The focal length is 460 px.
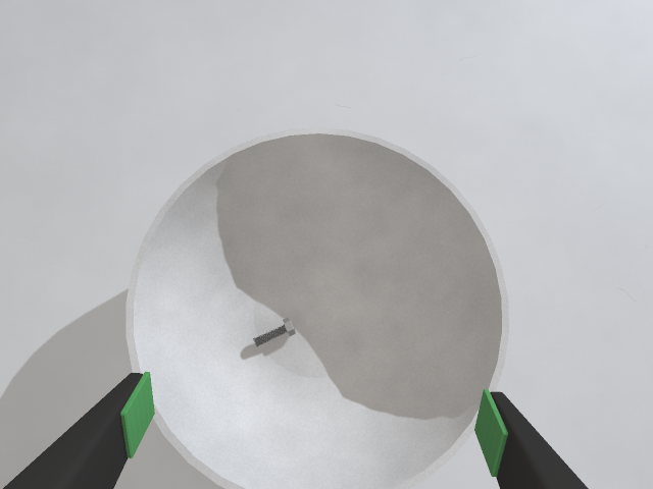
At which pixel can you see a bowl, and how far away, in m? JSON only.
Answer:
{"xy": [349, 297], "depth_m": 0.238}

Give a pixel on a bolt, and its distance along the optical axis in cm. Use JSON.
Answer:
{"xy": [275, 332], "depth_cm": 22.6}

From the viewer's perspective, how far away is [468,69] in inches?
11.03

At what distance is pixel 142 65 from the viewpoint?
10.60 inches

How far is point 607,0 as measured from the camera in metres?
0.30

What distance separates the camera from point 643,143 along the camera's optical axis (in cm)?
27.4

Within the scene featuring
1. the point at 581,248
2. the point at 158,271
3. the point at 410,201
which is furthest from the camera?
the point at 581,248

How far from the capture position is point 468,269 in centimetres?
21.4

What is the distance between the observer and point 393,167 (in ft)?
0.72

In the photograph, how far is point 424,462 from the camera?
182 millimetres

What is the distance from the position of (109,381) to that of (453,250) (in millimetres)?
178

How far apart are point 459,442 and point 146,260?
0.15m

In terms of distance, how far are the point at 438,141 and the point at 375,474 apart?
0.18 m

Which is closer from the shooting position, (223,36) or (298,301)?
(298,301)

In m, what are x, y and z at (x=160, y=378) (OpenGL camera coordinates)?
(-0.068, -0.055, -0.191)

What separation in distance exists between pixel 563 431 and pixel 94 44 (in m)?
0.33

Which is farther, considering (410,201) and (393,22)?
(393,22)

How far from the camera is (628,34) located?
0.29m

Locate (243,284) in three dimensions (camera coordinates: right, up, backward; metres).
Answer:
(-0.042, -0.021, -0.236)
